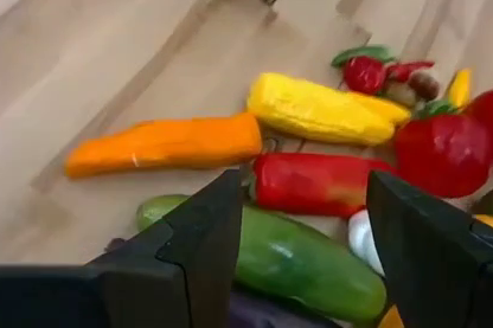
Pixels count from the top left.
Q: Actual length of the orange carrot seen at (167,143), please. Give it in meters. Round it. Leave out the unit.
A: 0.12
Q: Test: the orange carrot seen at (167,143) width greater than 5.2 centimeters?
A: no
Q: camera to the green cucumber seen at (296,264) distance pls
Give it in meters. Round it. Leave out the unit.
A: 0.22
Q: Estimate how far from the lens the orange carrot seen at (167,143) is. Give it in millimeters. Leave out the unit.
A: 237
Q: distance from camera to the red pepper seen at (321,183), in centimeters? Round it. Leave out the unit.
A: 25
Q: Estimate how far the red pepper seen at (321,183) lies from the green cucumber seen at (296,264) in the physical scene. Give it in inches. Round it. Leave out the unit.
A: 2
